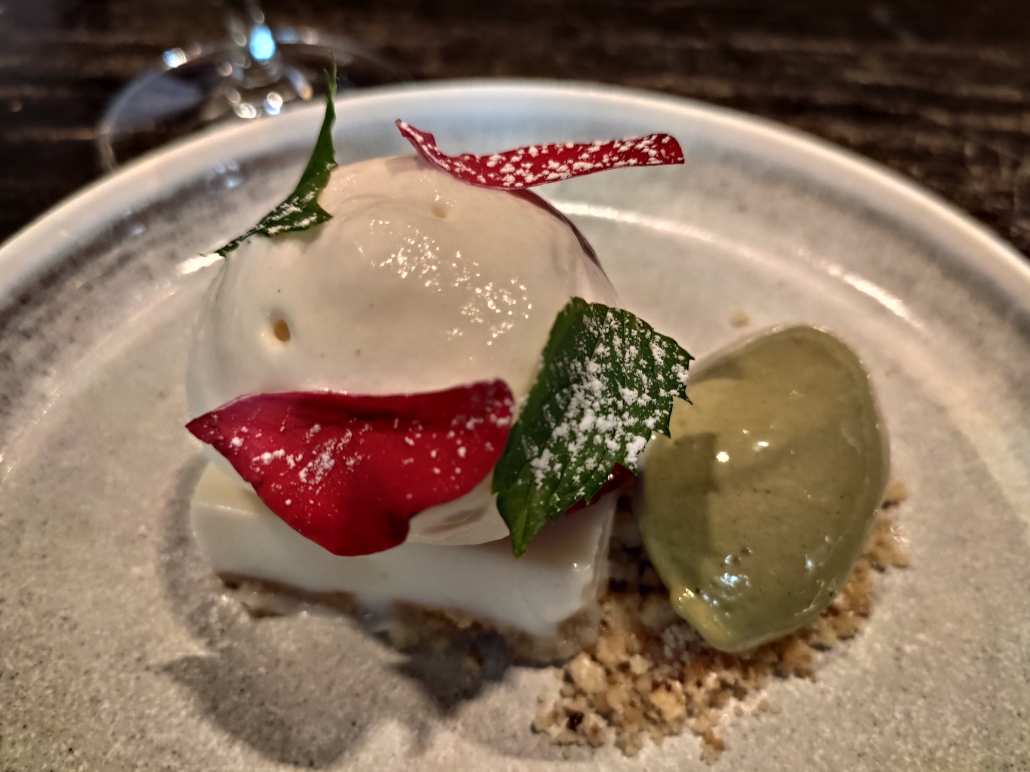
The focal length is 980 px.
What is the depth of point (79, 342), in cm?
19.2
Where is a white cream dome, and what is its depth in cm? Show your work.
Location: (393, 303)
Opposite edges: (195, 337), (600, 269)
Size in the image = sqrt((600 - 195)^2 + (337 - 269)^2) = 411 px
Actual size ≈ 6.0 cm
Depth = focal length * actual size / size in the image = 980 * 6.0 / 411 = 14.3 cm
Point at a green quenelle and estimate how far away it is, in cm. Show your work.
Location: (764, 487)
Opposite edges: (711, 644), (817, 329)
Size in the image = sqrt((817 - 711)^2 + (644 - 329)^2) = 332 px
Actual size ≈ 5.5 cm
Depth = focal length * actual size / size in the image = 980 * 5.5 / 332 = 16.2 cm
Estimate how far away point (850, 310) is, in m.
0.21
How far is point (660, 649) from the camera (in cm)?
16.1
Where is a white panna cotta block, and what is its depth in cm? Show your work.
Location: (413, 563)
Opposite edges: (193, 532), (601, 581)
Size in the image = sqrt((601 - 193)^2 + (581 - 532)^2) = 411 px
Actual size ≈ 6.8 cm
Depth = focal length * actual size / size in the image = 980 * 6.8 / 411 = 16.2 cm
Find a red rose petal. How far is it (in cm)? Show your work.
Location: (359, 455)
Opposite edges: (192, 433), (501, 449)
Size in the image = sqrt((501 - 192)^2 + (449 - 433)^2) = 309 px
Actual size ≈ 4.3 cm
Depth = focal length * actual size / size in the image = 980 * 4.3 / 309 = 13.6 cm
